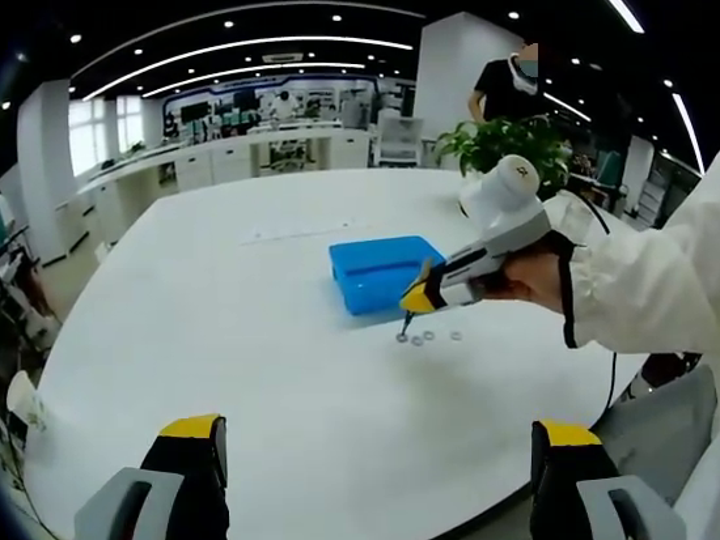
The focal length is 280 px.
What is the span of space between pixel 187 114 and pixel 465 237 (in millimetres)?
5269

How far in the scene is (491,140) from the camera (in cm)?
61.8

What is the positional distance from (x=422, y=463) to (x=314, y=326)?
0.22 meters

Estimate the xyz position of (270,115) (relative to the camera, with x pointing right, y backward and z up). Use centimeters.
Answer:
(-170.2, -438.1, 286.7)

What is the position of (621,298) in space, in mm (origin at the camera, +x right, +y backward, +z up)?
(211, -150, -20)

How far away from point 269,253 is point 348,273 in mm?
177

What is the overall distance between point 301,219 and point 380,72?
529.7 cm

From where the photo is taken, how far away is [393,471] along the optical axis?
0.20 m

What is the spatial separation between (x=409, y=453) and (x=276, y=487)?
13.0cm

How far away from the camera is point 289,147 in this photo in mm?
4080

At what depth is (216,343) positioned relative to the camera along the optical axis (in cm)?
32.6

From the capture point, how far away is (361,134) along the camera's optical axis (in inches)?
97.11

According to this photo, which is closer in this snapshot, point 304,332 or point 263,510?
point 263,510

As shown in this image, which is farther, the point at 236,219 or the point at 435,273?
the point at 236,219

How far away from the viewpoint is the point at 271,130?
3742mm

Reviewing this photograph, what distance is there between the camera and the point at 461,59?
2.20m

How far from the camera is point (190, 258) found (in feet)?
1.66

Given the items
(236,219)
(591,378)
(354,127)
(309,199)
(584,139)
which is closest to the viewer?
(591,378)

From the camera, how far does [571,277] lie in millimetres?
183

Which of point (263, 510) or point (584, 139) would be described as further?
point (584, 139)

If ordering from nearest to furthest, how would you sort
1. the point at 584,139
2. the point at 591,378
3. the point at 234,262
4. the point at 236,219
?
the point at 591,378
the point at 234,262
the point at 236,219
the point at 584,139

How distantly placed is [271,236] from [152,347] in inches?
13.61

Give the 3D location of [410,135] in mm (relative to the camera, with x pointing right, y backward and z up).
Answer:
(497, -2608, 1410)
